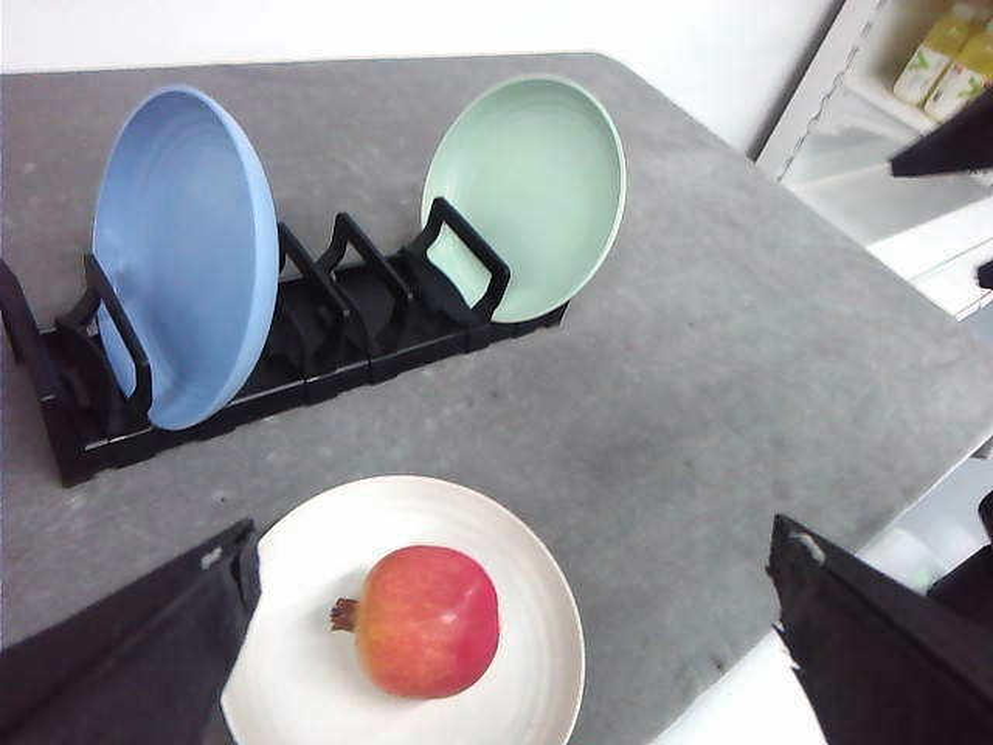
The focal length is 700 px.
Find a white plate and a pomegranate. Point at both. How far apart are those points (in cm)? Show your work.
White plate: pixel (309, 654), depth ≈ 39.2 cm
Pomegranate: pixel (429, 621), depth ≈ 36.3 cm
Difference in the image plane ≈ 7.5 cm
Depth difference = 39.2 − 36.3 = 2.9 cm
Total distance = √(difference in the image plane² + depth difference²) = √(7.5² + 2.9²) = 8.0 cm
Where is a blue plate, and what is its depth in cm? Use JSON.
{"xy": [185, 249], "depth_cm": 46.4}
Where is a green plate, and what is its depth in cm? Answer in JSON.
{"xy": [528, 188], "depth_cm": 60.8}
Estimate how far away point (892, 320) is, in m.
0.837
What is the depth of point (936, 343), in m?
0.829
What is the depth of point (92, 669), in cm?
7.8
